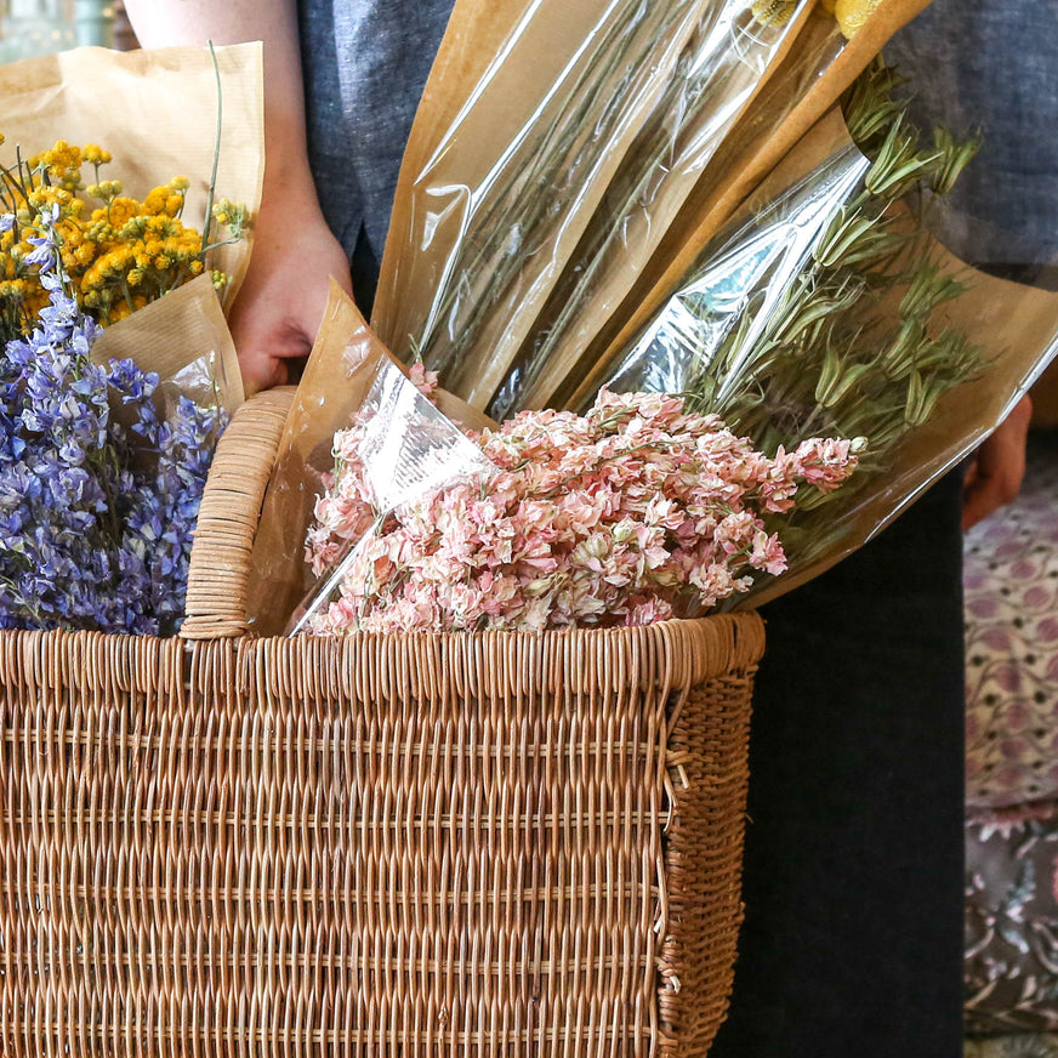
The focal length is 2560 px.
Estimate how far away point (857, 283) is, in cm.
118.4
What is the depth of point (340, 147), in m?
1.346
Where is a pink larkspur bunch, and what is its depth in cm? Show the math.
Pixel: (566, 523)
Opposite edges: (311, 564), (852, 472)
Apparent span = √((852 - 311)² + (564 - 472)²) = 549 px
True span ≈ 23.5 cm
Distance from the camera = focal length × true span / apparent span = 2560 × 23.5 / 549 = 109.6 cm
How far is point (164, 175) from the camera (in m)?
1.251
